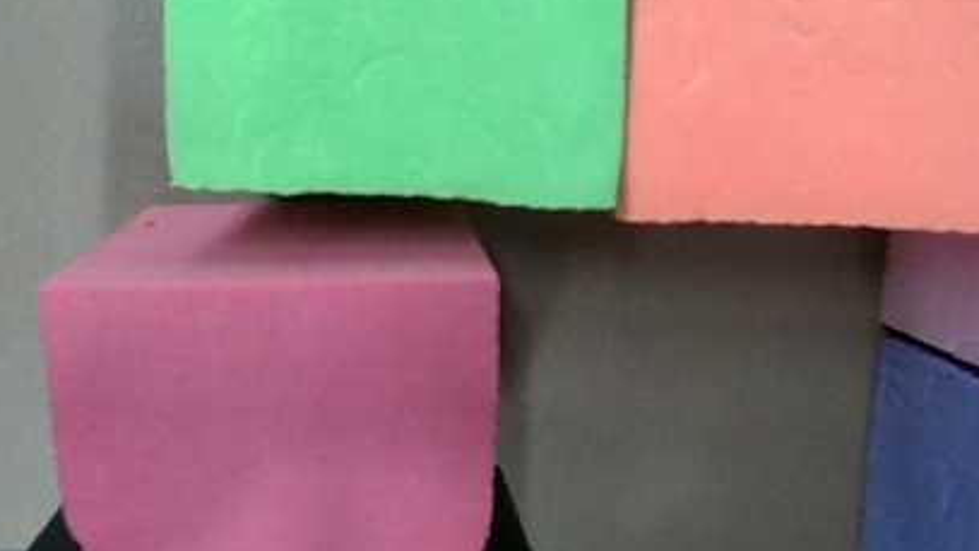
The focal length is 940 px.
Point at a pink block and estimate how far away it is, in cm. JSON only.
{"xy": [275, 369], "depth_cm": 11.8}
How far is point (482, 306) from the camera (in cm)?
11.7
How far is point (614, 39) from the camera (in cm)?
11.6
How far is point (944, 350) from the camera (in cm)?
15.8
